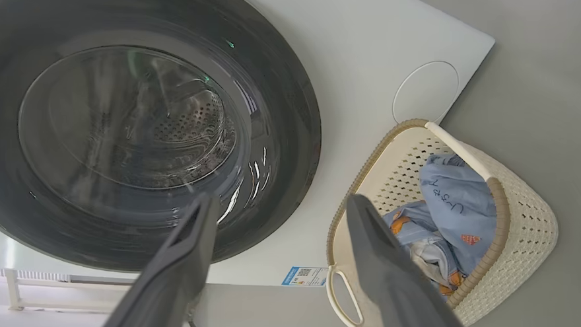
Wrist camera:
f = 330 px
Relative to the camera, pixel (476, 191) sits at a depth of 384 mm.
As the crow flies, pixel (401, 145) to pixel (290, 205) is 183 mm.
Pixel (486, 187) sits 385 mm from the camera.
